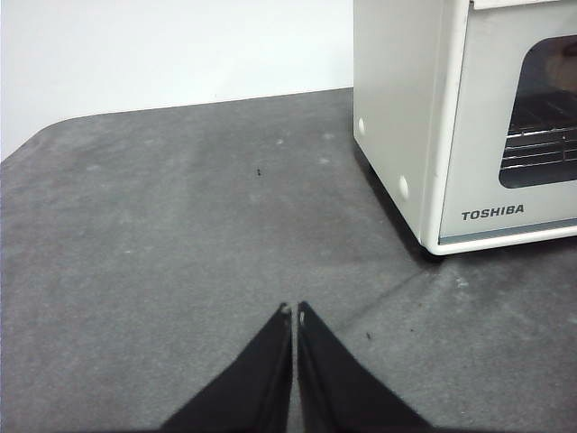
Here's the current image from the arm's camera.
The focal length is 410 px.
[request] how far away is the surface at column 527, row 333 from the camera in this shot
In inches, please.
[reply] ~9.8 in
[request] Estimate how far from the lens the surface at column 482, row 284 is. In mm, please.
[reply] ~285 mm
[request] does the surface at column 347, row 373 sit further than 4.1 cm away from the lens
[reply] yes
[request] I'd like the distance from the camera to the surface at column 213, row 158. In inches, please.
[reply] ~19.8 in
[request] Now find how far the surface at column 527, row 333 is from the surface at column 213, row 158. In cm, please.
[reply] ~37.9 cm
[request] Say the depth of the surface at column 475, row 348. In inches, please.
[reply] ~9.6 in
